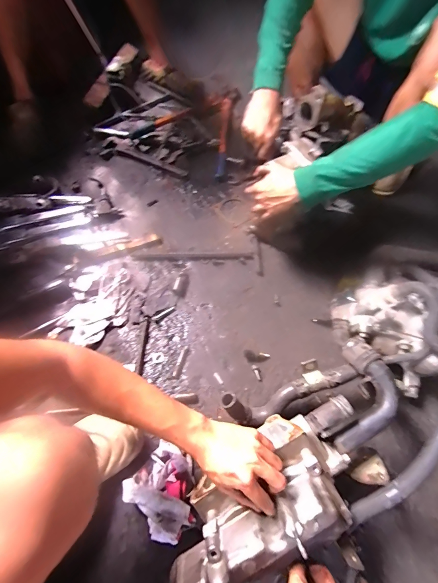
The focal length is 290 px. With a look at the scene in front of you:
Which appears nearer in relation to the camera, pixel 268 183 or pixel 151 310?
pixel 268 183

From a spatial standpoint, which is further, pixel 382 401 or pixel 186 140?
pixel 186 140

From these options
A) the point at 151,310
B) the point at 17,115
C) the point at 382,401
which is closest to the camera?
the point at 382,401

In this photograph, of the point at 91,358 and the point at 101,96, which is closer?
the point at 91,358

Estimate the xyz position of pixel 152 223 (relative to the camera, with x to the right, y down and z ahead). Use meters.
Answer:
(-0.200, -0.206, 0.873)

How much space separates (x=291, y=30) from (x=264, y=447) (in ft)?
2.78

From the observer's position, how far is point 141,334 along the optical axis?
686 millimetres

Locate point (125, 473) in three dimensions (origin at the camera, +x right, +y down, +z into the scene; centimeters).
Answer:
(-17.2, 33.6, 53.5)

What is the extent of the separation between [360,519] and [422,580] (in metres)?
0.19

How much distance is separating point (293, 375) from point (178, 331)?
0.940 ft

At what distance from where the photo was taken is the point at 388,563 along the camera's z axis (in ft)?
1.69

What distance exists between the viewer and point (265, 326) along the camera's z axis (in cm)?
71.9

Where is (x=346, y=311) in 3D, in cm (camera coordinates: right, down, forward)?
(29.3, 4.6, 66.8)

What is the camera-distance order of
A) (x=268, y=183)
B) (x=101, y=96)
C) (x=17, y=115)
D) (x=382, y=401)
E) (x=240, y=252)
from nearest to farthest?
(x=382, y=401)
(x=268, y=183)
(x=240, y=252)
(x=17, y=115)
(x=101, y=96)

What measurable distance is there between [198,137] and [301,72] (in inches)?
15.66

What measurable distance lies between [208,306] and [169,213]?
34.1cm

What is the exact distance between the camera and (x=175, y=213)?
0.90 metres

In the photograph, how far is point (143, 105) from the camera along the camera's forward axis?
1.19m

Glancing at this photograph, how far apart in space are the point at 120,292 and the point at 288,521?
1.853 feet

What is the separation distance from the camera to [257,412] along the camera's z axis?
58.9 cm

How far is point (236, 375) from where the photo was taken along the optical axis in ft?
2.13

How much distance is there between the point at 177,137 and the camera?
106.4cm

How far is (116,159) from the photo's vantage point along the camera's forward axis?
1018mm
